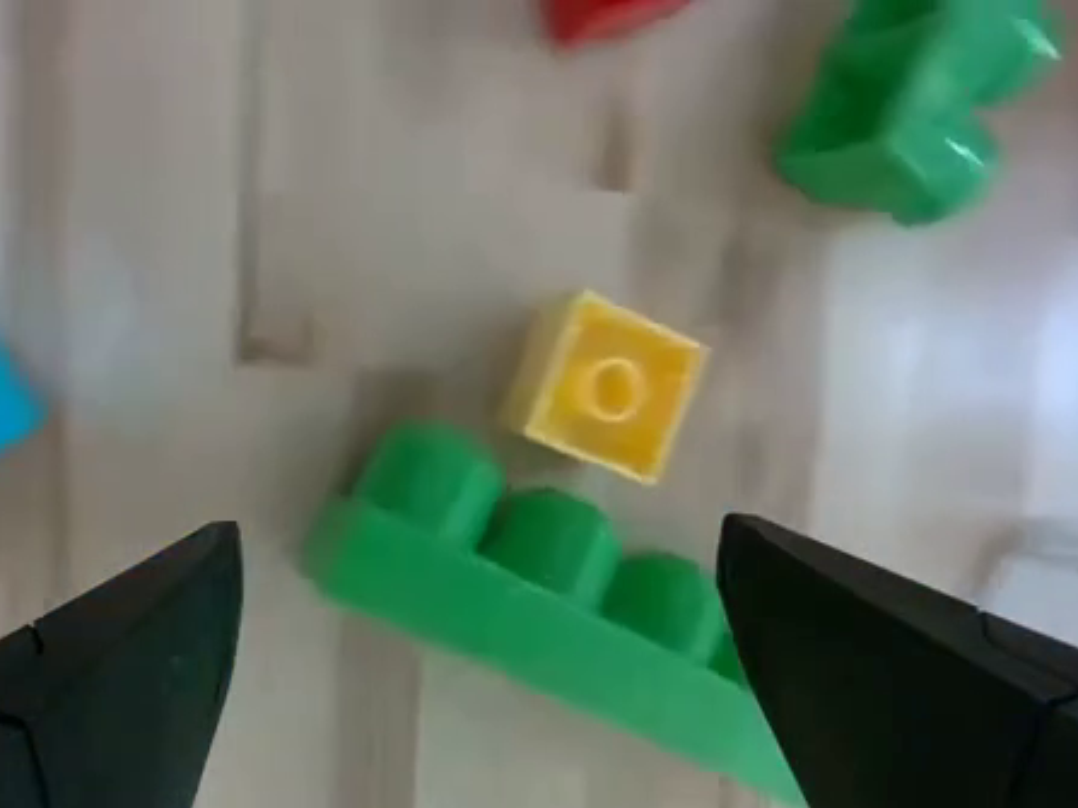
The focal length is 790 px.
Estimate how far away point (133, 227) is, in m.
0.160
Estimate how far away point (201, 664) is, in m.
0.089
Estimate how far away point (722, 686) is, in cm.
17.1
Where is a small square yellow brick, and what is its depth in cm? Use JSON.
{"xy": [608, 372], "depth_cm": 16.6}
